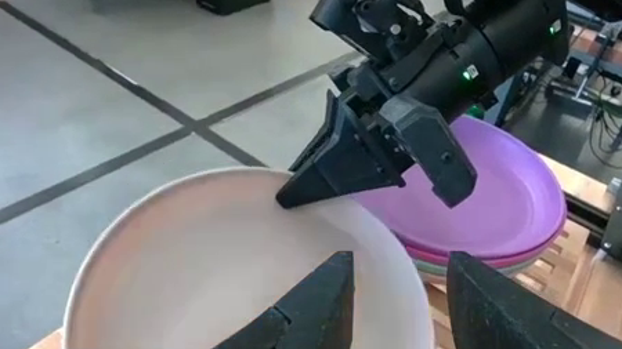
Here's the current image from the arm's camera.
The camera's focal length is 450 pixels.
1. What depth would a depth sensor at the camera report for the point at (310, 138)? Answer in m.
2.28 metres
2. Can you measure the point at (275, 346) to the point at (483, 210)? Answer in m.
0.33 metres
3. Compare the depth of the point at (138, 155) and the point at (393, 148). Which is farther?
the point at (138, 155)
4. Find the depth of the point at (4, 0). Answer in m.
3.15 metres
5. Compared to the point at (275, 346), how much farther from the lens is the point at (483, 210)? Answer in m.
0.29 metres
